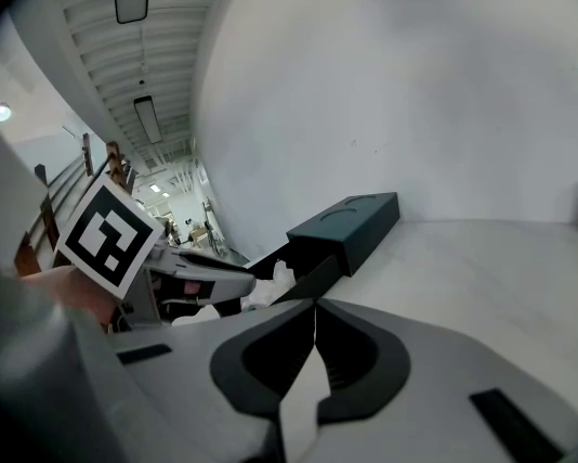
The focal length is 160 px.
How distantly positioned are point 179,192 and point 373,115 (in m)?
4.190

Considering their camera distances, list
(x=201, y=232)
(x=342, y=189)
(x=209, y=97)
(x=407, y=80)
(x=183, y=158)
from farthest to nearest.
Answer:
(x=201, y=232)
(x=183, y=158)
(x=209, y=97)
(x=342, y=189)
(x=407, y=80)

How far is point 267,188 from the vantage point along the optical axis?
84.6cm

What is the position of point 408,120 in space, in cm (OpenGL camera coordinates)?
(23.4, 22.0, -23.0)

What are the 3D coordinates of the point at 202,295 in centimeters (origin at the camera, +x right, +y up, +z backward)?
(-8.8, -6.5, -15.7)

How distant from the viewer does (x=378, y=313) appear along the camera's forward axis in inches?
3.07

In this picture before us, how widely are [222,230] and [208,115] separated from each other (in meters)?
2.077

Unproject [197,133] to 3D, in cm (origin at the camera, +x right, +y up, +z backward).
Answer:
(-121.2, 120.7, -179.3)

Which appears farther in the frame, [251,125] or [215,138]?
[215,138]

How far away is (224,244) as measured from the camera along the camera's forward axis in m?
3.395

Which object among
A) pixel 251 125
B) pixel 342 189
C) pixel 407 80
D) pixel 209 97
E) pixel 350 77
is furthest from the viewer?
pixel 209 97

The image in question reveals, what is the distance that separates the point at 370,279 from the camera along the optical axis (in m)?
0.226

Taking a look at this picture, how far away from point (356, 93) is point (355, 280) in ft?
1.322

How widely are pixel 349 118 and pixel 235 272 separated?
413 mm

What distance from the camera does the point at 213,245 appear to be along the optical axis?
3214 millimetres

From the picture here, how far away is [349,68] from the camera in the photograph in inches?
10.23

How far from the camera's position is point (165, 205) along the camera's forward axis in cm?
347.4

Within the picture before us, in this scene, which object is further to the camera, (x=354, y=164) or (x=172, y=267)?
(x=354, y=164)

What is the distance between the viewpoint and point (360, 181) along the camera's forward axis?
39.6 centimetres

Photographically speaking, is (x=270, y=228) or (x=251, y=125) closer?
(x=251, y=125)

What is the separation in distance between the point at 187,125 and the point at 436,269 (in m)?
3.365

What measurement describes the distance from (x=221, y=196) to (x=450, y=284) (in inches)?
81.25

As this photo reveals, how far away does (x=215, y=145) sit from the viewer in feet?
4.297
